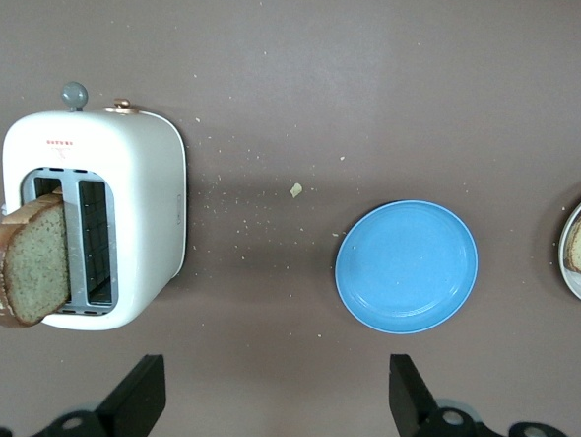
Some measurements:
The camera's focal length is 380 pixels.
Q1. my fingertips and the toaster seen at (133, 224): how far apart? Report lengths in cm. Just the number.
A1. 25.9

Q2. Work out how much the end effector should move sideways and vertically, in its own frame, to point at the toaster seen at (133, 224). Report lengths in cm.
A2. left 15.3 / up 3.9

